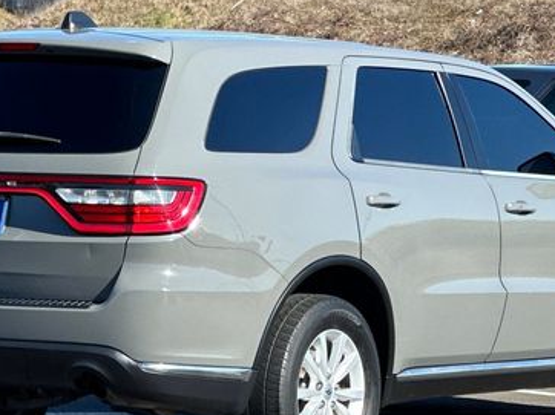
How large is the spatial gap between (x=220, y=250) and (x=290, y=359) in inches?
22.1

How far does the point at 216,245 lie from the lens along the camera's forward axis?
8101mm

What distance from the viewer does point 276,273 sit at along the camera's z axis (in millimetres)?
8294

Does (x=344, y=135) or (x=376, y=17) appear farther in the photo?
(x=376, y=17)

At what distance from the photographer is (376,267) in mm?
8762

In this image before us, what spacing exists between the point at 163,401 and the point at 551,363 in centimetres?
251

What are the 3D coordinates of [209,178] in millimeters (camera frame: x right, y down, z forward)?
(-264, -113, 8136)

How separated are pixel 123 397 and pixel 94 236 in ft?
2.06

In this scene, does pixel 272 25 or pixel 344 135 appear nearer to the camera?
pixel 344 135

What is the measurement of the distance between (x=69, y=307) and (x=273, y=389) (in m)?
0.88

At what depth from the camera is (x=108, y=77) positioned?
8361mm

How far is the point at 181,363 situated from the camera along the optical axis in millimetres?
8071

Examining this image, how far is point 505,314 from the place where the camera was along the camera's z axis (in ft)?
31.3

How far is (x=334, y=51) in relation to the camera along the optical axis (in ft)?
29.6

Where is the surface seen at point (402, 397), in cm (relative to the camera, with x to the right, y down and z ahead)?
(54, 83, 911)

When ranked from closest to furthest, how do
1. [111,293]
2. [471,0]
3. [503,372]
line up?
[111,293], [503,372], [471,0]

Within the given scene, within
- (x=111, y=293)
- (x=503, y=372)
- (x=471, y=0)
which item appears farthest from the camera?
(x=471, y=0)

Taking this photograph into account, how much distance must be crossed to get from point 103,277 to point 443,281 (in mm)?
1803

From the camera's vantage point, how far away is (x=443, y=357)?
9256 mm

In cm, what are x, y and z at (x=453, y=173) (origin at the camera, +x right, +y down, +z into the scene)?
(78, -15, 934)

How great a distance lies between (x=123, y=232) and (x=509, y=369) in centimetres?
242

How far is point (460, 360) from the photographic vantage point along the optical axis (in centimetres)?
936

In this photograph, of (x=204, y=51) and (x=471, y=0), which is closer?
(x=204, y=51)
